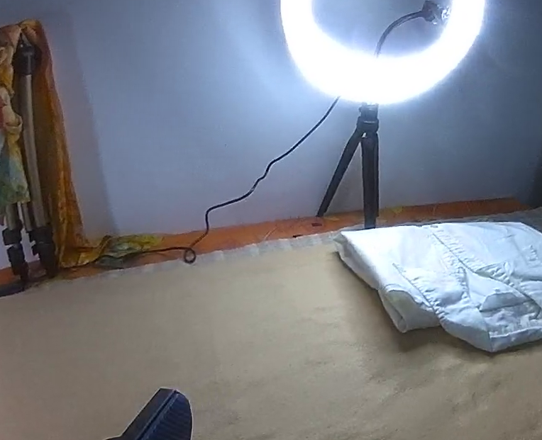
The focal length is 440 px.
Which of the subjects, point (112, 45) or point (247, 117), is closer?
point (112, 45)

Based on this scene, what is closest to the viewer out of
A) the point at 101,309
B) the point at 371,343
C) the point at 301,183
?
the point at 371,343

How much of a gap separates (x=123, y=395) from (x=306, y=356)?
180mm

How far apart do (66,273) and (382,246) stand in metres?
0.424

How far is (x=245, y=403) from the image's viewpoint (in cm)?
34.8

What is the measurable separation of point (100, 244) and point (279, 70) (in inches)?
14.00

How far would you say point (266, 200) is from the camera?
2.240ft

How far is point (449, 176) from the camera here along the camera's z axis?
764mm

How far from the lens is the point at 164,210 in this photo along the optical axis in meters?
0.643

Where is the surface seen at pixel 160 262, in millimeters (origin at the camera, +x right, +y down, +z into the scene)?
(-152, 55, 584)

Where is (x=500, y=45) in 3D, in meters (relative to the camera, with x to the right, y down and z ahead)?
(0.396, -0.330, 0.669)

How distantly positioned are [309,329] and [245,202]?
282 millimetres

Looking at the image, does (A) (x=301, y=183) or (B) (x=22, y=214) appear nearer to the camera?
(B) (x=22, y=214)

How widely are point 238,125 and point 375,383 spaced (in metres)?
0.409

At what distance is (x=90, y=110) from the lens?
21.94 inches

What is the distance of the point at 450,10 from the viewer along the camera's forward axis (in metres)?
0.503

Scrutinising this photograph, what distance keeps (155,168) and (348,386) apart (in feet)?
1.348

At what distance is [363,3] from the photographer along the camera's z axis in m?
0.538

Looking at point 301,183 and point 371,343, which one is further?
point 301,183

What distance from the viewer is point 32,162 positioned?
0.505 m

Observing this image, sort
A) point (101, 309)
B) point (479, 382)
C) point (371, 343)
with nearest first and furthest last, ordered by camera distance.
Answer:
point (479, 382)
point (371, 343)
point (101, 309)

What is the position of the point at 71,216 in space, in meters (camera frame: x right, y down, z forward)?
(-0.280, -0.010, 0.564)

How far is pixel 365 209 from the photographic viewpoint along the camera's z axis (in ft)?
2.038
